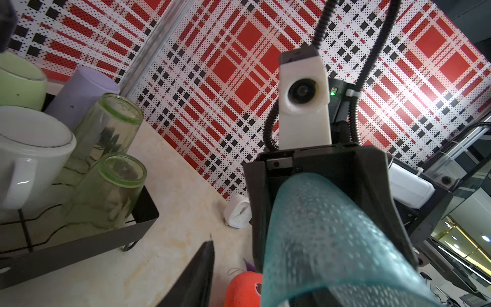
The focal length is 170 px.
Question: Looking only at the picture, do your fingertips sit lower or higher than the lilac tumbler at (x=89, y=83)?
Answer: In the picture, the fingertips appear lower than the lilac tumbler at (x=89, y=83).

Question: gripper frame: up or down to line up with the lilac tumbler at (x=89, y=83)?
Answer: Move up.

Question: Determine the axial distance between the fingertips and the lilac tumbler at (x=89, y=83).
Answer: About 233 mm, forward only.

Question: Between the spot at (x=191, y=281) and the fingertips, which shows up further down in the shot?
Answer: The spot at (x=191, y=281) is further down in the shot.

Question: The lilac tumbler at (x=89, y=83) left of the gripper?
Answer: Yes

